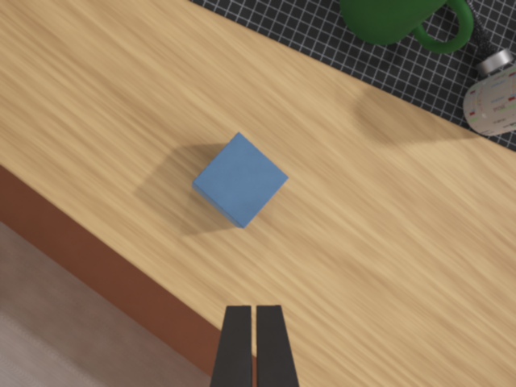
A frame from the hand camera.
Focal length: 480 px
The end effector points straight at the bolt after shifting 22 cm right and 3 cm up.
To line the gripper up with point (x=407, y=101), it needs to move 15 cm right.
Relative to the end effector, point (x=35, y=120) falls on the left.
